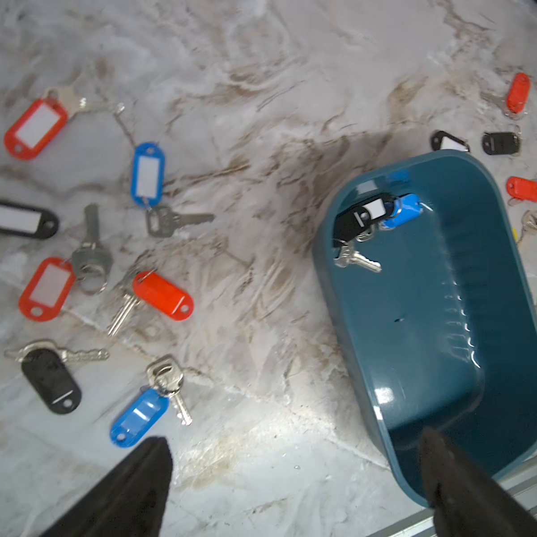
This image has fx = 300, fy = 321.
how far to the black-tagged key located at column 3, row 217 from the fingertips
I need it in m.
0.252 metres in a straight line.
In which direction and by how much should the end effector translate sideways to align with the silver key located at column 164, row 373 (m)?
That's 0.102 metres left.
Along the gripper's pointing direction, how far is the fingertip plane from the silver key located at column 164, row 373 (m)?
Around 0.117 metres to go.
Is the target, the blue-tagged key located at column 144, row 412, left or right of where the fingers are?
Going by the photo, left.
